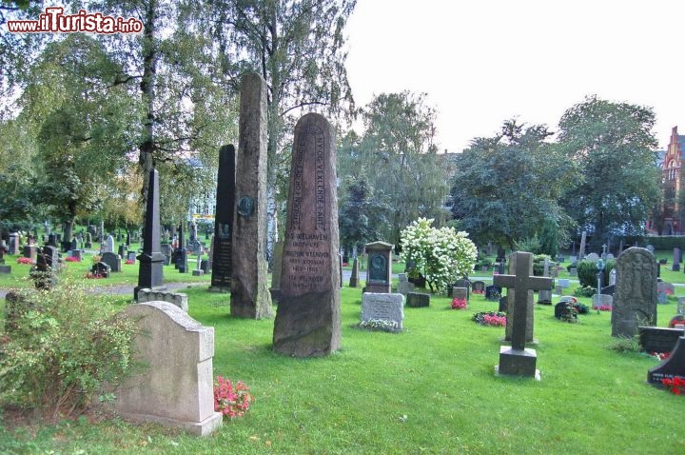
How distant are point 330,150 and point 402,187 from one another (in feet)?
86.8

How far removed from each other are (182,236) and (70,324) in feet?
87.6

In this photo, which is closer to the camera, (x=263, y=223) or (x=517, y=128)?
(x=263, y=223)

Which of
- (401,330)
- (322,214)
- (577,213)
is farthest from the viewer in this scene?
(577,213)

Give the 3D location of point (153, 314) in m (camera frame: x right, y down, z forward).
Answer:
(-1.82, 0.84, 4.46)

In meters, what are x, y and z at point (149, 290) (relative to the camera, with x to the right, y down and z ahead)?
(-3.95, 1.30, 9.48)

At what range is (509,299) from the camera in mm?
9852

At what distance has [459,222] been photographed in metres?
33.4

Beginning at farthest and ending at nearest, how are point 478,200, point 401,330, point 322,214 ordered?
point 478,200 > point 401,330 > point 322,214

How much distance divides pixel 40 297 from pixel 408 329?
24.4 feet

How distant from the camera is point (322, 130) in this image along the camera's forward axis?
7.89m

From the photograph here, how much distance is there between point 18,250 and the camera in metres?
27.5

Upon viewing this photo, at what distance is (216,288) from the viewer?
13586 mm

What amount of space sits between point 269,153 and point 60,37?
343 inches

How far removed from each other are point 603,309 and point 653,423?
11.0 metres

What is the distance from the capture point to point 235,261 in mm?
10508

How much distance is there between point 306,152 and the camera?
26.1 feet

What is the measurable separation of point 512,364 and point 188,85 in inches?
665

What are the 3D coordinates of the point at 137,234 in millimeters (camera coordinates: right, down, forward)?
(-25305, 881, 57094)

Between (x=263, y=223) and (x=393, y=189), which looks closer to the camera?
(x=263, y=223)

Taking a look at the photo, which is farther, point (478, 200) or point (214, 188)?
point (478, 200)

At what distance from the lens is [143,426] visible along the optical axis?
4.38m

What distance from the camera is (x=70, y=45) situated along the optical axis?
679 inches
